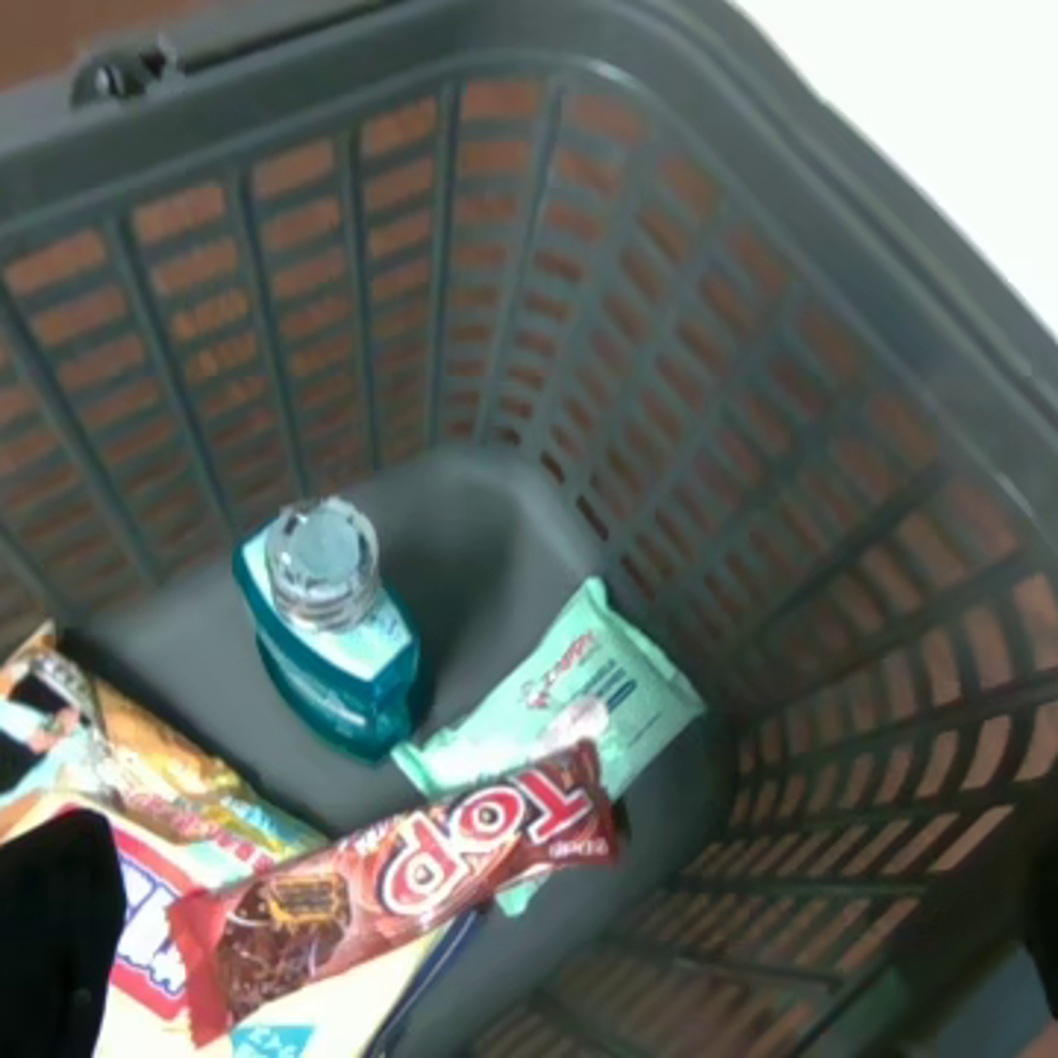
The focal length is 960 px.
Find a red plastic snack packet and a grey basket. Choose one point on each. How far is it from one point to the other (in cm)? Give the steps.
Red plastic snack packet: pixel (289, 927), depth ≈ 33.9 cm
Grey basket: pixel (439, 230), depth ≈ 34.8 cm
Gap in the image plane ≈ 25.6 cm
Depth gap = 34.8 − 33.9 = 0.9 cm
Total distance = √(gap in the image plane² + depth gap²) = √(25.6² + 0.9²) = 25.6 cm
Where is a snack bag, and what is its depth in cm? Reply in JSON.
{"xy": [598, 689], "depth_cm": 42.2}
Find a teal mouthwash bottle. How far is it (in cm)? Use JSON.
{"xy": [336, 642], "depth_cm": 30.0}
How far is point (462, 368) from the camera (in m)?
0.43
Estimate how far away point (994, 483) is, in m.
0.27
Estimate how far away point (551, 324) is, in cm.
39.9
